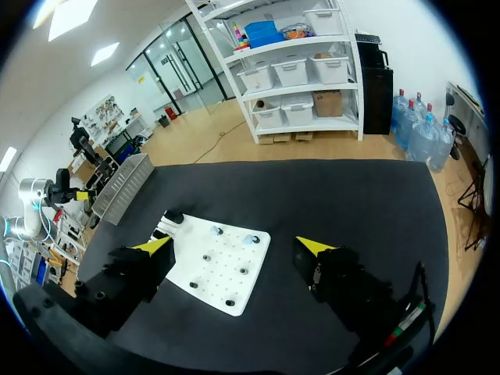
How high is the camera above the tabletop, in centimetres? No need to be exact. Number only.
27
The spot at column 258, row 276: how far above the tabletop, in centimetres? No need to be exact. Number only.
0
